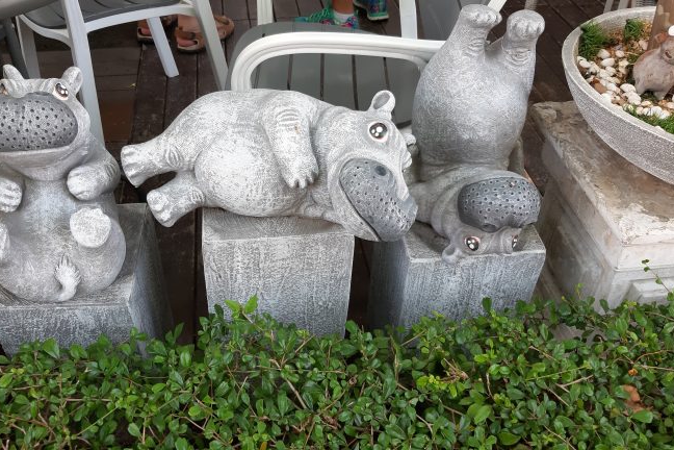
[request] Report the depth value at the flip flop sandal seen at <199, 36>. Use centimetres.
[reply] 290
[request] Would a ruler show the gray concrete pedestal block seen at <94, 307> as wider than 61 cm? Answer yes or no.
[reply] No
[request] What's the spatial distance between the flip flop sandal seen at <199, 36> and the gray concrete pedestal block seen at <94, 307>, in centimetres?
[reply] 169
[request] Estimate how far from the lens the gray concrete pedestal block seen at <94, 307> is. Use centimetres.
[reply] 138
